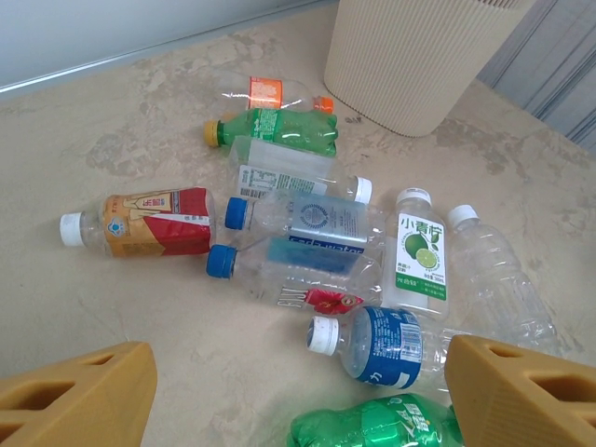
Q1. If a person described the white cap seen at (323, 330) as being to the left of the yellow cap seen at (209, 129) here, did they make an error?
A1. Yes

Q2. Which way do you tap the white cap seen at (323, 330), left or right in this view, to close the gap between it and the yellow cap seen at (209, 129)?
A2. Left

